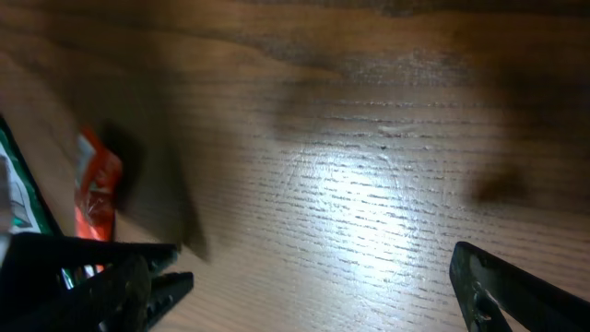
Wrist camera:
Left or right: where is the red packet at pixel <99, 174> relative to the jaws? left
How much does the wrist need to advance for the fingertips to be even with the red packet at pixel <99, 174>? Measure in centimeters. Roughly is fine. 9
